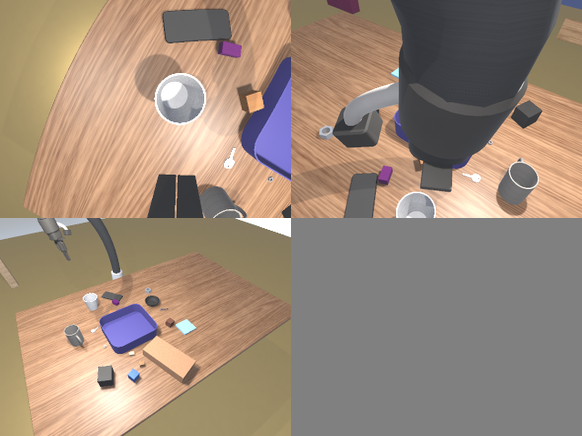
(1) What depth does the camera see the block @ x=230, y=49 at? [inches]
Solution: 15.2 inches.
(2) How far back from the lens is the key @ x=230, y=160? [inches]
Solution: 17.6 inches.
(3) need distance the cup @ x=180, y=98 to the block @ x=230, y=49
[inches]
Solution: 5.7 inches.
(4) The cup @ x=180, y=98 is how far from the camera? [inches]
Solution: 16.7 inches.
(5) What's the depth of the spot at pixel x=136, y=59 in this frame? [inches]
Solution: 16.4 inches.
